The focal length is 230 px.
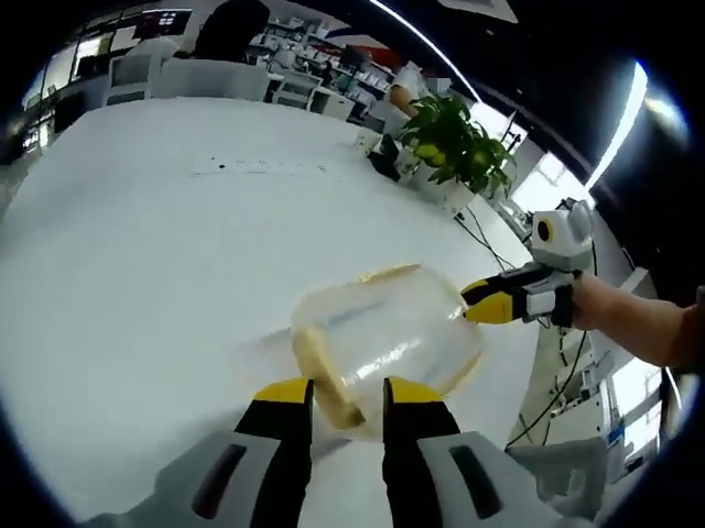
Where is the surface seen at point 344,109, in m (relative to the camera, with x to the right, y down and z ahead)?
(-0.069, -2.293, 2.695)

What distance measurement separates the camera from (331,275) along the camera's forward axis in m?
0.268

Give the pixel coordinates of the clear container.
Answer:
[386, 330]

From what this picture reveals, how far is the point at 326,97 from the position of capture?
2.482 metres

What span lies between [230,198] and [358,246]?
0.626 feet

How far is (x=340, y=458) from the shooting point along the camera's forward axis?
0.467 ft

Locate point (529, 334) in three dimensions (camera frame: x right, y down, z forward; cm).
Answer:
(47.3, 16.4, 46.0)

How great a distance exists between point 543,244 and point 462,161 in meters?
0.444

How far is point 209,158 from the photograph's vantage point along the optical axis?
30.6cm

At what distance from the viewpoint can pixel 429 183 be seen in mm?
625

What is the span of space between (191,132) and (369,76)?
6079mm

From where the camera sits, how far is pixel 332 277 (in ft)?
0.873

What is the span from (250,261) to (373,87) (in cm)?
639.5

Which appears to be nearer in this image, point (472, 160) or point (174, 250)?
point (174, 250)

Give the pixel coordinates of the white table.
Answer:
(132, 252)

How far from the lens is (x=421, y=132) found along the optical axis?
1.800 ft

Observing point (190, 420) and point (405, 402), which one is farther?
point (190, 420)

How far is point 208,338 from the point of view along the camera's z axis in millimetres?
158

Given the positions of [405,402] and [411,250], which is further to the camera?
[411,250]
